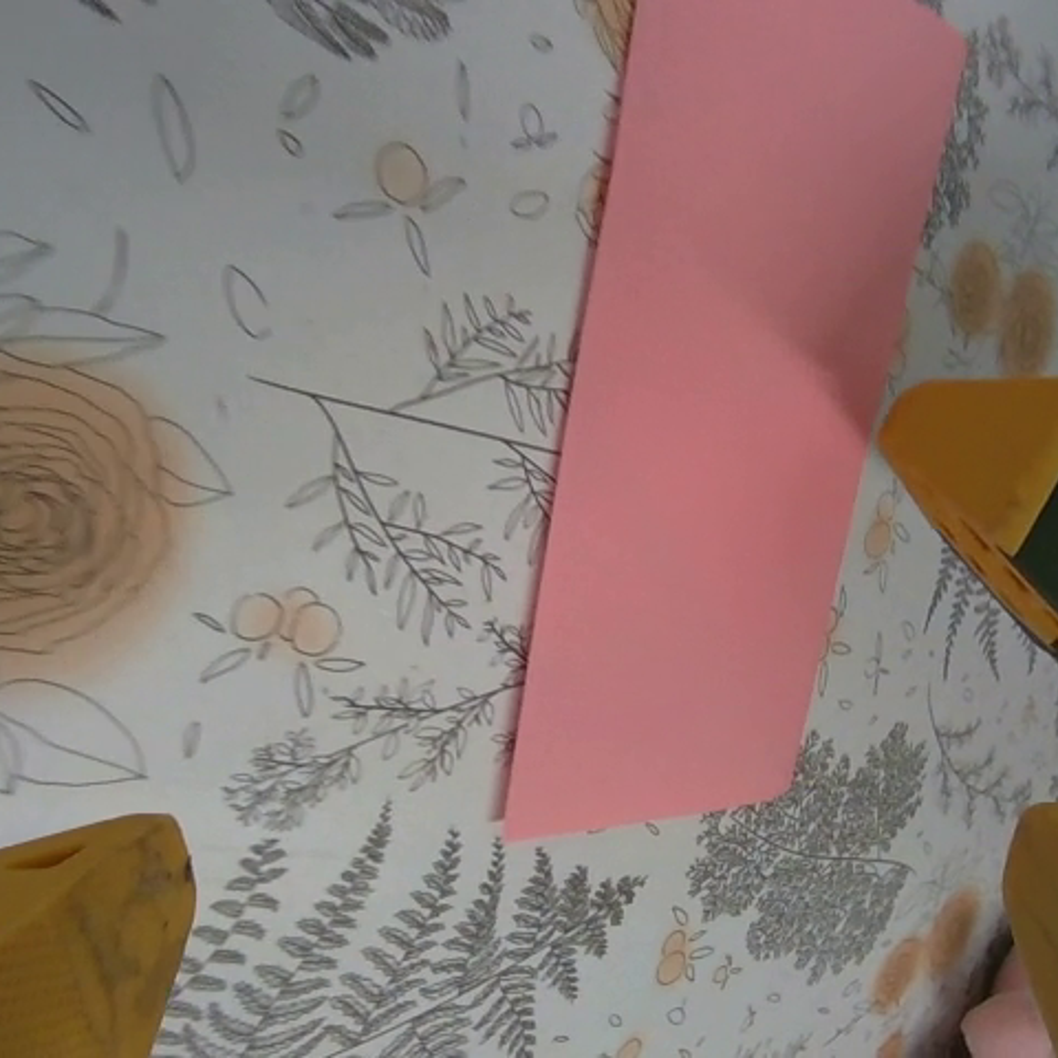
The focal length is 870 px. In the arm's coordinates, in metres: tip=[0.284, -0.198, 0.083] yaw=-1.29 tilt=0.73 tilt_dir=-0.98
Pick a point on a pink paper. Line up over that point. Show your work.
Pink paper: pixel (781, 133)
Spot straight below the gripper: (317, 658)
Error right in the image ≈ 0.116 m
Error up in the image ≈ 0.097 m
Image right, in the arm's axes = (cos(yaw), sin(yaw)) = (cos(-1.29), sin(-1.29)) = (0.277, -0.961)
Image up, in the arm's axes = (-sin(yaw), cos(yaw)) = (0.961, 0.277)
Move = error right · image right + error up · image up = 0.116 · (0.277, -0.961) + 0.097 · (0.961, 0.277) = (0.125, -0.085) m
New position = tip + move = (0.284, -0.198) + (0.125, -0.085) = (0.409, -0.283) m
Distance to move = √(0.125² + (-0.085)²) = 0.151 m
Lined up before the move (within 0.02 m)? 0.151 ≥ 0.02, so no
